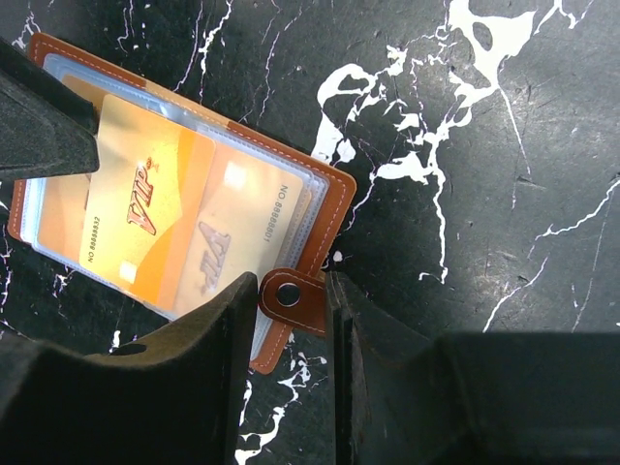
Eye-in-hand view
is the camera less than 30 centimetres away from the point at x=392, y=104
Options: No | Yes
Yes
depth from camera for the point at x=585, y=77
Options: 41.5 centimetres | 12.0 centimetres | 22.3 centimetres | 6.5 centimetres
12.0 centimetres
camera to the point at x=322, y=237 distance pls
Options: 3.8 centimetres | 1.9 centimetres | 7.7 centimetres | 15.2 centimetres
15.2 centimetres
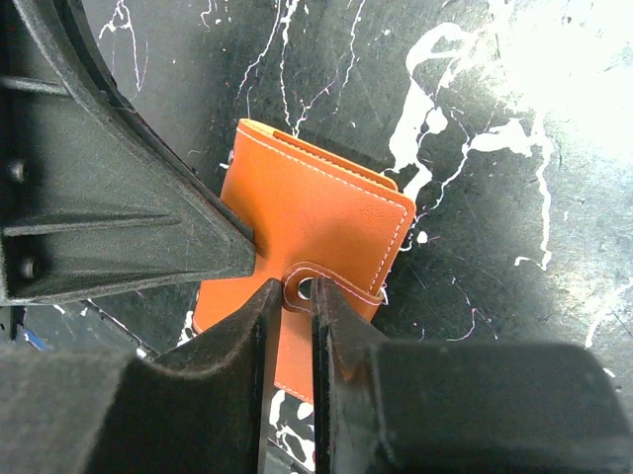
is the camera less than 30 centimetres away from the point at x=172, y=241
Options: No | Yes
Yes
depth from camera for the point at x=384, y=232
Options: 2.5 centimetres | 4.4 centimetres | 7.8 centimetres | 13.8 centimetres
13.8 centimetres
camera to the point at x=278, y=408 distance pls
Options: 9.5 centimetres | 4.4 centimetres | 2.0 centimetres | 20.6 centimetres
20.6 centimetres
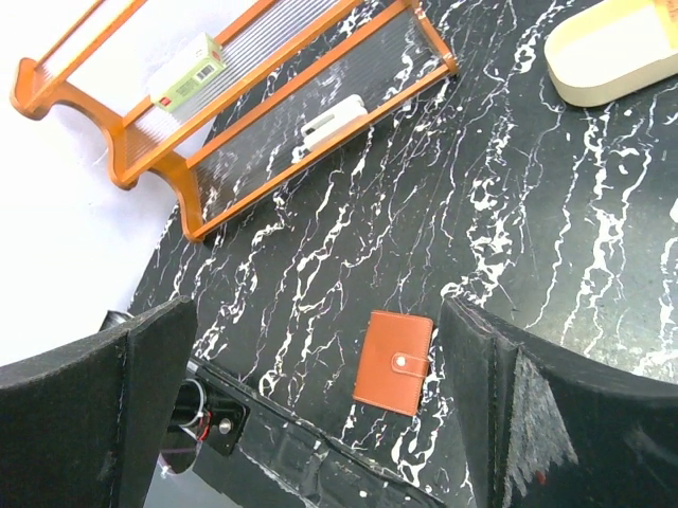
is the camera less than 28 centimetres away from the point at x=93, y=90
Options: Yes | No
No
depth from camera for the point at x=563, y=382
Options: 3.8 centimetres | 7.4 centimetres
7.4 centimetres
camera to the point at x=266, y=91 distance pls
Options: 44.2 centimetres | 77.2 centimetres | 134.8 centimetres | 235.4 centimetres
77.2 centimetres
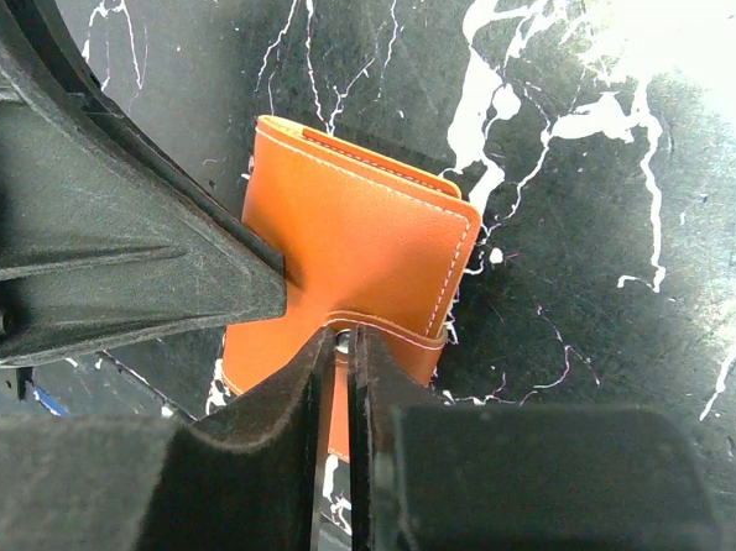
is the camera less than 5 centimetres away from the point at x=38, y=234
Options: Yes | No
No
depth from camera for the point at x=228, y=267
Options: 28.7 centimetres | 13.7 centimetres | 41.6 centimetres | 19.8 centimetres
13.7 centimetres
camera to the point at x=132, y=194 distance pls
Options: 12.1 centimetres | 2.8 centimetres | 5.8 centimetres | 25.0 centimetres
12.1 centimetres
